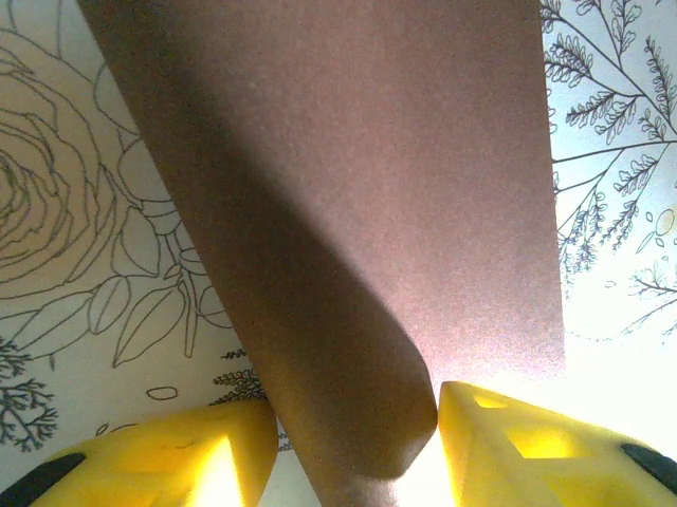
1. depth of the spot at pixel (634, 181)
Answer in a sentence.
That's 12.0 cm.
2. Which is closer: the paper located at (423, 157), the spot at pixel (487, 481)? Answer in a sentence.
The spot at pixel (487, 481) is closest.
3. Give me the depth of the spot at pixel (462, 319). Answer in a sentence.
It's 10.3 cm away.
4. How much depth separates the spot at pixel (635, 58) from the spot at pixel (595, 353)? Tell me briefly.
Something like 3.1 cm.
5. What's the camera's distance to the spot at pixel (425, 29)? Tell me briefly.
Close to 7.8 cm.
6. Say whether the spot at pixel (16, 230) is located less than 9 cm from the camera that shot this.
Yes.
